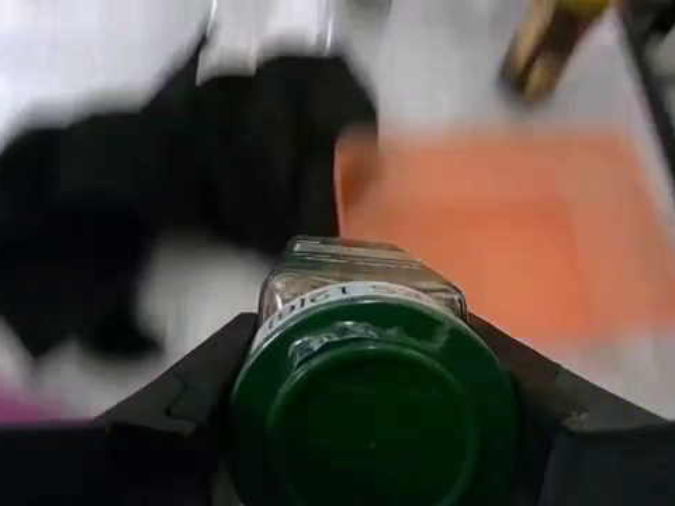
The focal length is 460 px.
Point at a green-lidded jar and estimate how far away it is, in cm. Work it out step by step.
Pixel: (374, 416)
Edge pixels: (242, 371), (504, 371)
Span in pixels = 504 − 242 = 262 px
Actual span ≈ 3.8 cm
Distance from the camera = focal length × actual span ÷ span in pixels = 460 × 3.8 ÷ 262 = 6.7 cm
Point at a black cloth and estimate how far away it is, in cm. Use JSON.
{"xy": [210, 162], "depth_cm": 29.7}
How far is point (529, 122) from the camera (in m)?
0.365
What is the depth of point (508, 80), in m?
0.360
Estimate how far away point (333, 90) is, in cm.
34.6
